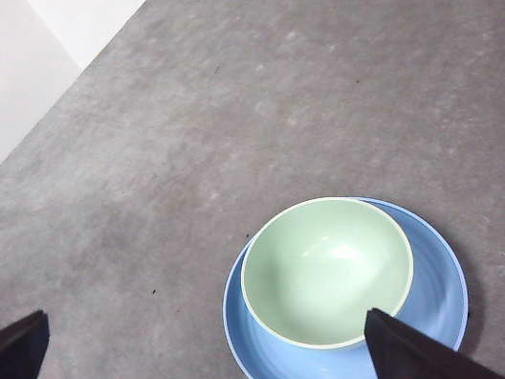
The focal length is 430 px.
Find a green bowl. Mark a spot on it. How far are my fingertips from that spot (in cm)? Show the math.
Where the fingertips would meet: at (210, 323), depth ≈ 12.3 cm
Green bowl: at (331, 258), depth ≈ 40.8 cm
Forward = object depth - fingertip depth = 40.8 - 12.3 = 28.5 cm
Right of the fingertips ≈ 11.7 cm
Down from the fingertips ≈ 0.7 cm
Distance = √(forward² + right² + down²) = √(28.5² + 11.7² + 0.7²) = 30.8 cm
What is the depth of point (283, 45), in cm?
62.9
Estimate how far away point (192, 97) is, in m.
0.66
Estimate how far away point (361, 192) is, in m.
0.44
